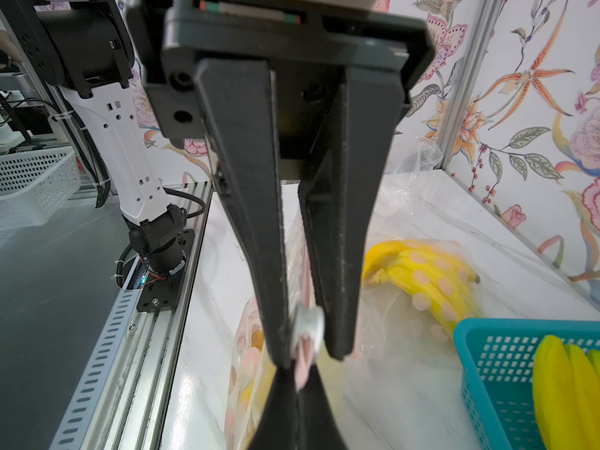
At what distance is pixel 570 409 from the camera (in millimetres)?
286

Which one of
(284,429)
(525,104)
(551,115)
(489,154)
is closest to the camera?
(284,429)

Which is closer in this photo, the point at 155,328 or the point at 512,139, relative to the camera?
the point at 155,328

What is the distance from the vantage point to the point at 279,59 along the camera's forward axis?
71mm

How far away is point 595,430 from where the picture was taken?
27.8cm

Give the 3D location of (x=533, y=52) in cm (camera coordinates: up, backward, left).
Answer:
(33.7, -54.3, -49.0)

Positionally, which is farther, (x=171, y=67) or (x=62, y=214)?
(x=62, y=214)

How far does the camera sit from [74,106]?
0.286 meters

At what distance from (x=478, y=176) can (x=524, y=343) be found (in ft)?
1.649

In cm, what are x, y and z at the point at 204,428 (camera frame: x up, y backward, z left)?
(-24.7, -34.5, 12.5)

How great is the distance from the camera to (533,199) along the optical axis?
0.572 m

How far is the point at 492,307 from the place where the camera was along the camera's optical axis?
469mm

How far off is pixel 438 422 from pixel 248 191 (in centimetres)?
41.8

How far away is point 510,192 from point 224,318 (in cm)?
69.6

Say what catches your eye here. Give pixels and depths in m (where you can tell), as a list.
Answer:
- white zip slider (308, 321)
- pink zip strip (302, 368): 0.081 m
- loose banana (584, 396): 0.290 m
- teal basket (495, 335): 0.331 m

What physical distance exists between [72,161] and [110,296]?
48.3 centimetres

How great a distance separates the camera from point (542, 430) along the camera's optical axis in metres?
0.292

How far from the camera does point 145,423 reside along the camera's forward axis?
0.351 m
